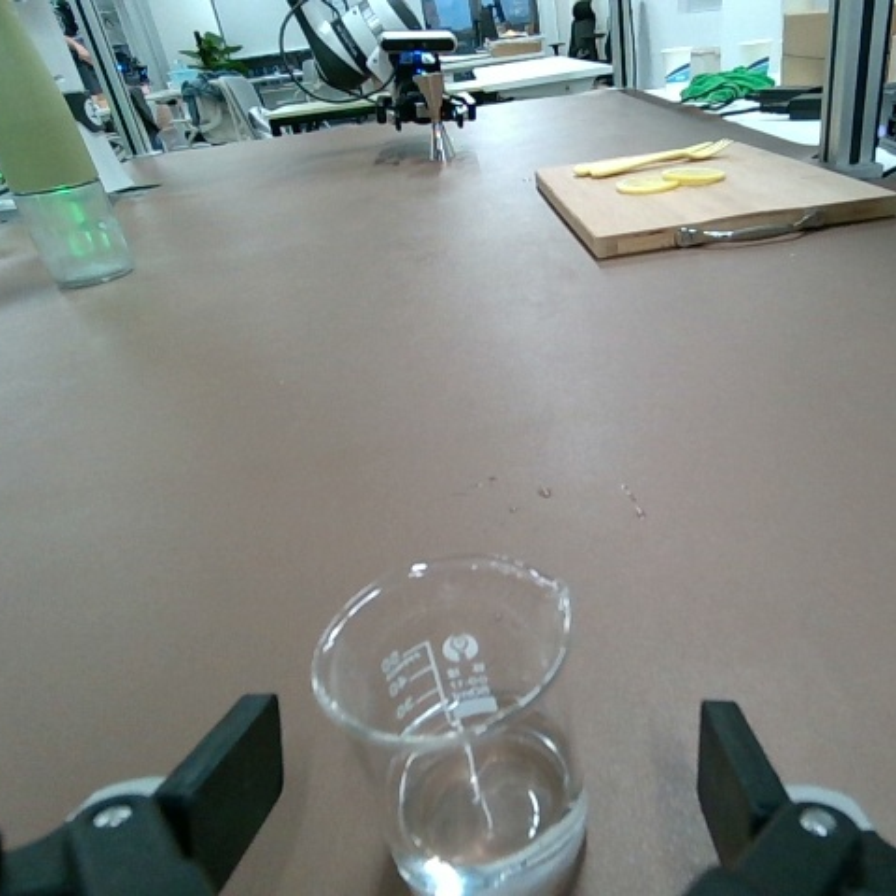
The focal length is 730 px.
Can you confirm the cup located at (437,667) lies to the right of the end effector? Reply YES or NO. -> NO
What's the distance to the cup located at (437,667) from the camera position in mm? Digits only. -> 189
